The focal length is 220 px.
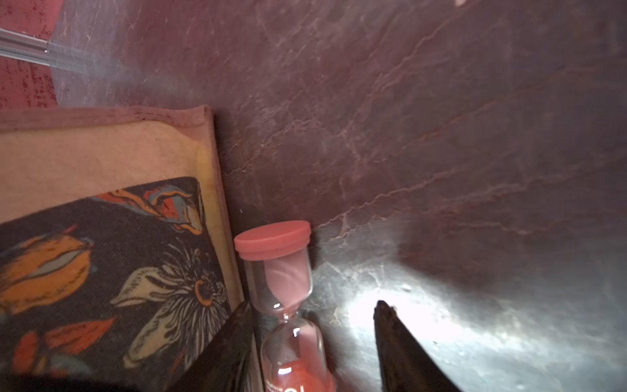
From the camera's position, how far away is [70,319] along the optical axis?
0.086 metres

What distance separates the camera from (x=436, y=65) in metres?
0.094

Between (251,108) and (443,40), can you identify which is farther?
(251,108)

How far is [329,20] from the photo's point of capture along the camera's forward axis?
4.62 inches

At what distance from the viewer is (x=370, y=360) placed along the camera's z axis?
12.9 cm

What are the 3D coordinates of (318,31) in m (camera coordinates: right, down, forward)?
(0.005, -0.083, 0.122)

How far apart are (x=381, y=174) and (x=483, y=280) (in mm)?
61

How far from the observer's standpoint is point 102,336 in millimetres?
91

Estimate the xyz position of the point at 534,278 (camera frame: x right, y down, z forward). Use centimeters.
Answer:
(8.7, 3.1, 8.5)

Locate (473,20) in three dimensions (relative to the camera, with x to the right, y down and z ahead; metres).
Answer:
(0.064, -0.063, 0.086)

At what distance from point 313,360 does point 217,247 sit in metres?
0.093

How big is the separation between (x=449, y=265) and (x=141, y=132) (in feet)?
0.597

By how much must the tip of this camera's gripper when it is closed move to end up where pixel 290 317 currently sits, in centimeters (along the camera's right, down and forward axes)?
(-1.2, 1.7, 3.3)

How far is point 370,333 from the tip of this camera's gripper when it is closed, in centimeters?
5.3

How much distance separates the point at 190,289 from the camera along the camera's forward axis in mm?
127

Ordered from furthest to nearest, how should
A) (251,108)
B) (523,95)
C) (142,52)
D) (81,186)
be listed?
(142,52), (251,108), (81,186), (523,95)

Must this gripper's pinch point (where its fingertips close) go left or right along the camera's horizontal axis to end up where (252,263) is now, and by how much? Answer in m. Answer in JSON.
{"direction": "left", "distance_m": 0.031}

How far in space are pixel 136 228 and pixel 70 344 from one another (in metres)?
0.048

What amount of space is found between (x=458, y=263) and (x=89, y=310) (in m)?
0.159

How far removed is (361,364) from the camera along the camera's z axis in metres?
0.133

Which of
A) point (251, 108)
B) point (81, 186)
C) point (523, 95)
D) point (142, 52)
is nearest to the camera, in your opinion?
point (523, 95)

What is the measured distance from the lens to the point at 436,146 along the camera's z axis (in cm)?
9.8

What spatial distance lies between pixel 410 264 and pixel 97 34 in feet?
1.455

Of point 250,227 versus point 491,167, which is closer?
point 491,167

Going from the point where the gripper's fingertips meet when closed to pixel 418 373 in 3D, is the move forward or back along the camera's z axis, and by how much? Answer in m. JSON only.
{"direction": "back", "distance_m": 0.035}

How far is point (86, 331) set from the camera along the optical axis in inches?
3.45
